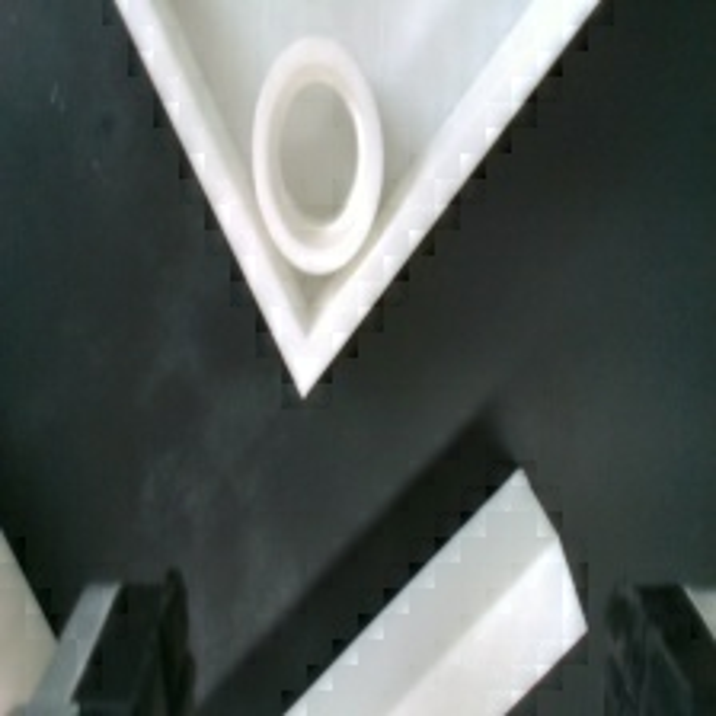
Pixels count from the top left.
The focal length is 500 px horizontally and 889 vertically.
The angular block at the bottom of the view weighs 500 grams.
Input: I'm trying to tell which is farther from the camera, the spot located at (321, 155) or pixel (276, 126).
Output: the spot located at (321, 155)
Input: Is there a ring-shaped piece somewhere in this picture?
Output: Yes, there is a ring-shaped piece near the top.
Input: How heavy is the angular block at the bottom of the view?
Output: It weighs 500 grams.
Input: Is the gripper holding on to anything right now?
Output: No, the gripper does not appear to be holding anything.
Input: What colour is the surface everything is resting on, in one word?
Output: Black
